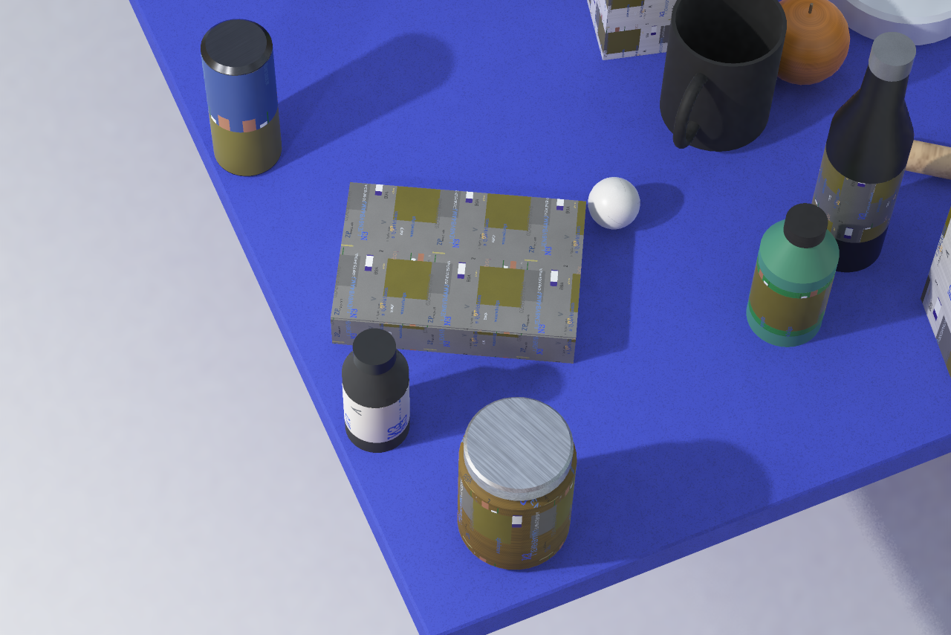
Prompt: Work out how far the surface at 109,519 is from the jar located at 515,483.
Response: 0.93 m

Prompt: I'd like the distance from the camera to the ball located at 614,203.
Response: 1.74 m

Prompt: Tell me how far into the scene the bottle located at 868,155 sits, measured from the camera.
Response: 1.64 m

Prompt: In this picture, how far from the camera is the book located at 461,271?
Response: 1.71 m

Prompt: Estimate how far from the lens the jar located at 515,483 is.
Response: 1.52 m

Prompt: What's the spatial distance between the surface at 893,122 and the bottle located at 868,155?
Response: 0.03 m

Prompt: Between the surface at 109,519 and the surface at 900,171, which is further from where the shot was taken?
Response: the surface at 109,519

